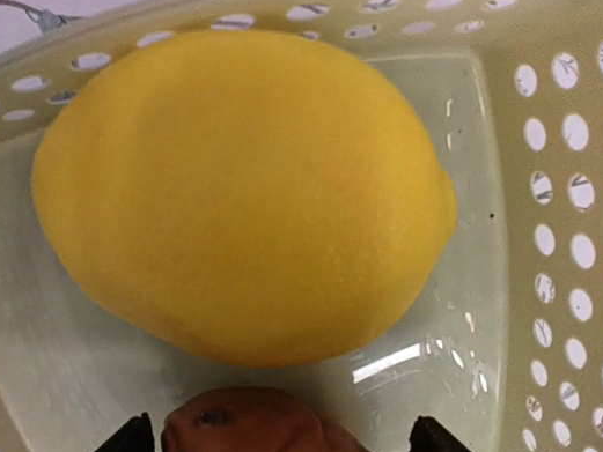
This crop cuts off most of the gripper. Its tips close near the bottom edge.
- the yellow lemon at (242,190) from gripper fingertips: 7.1 centimeters
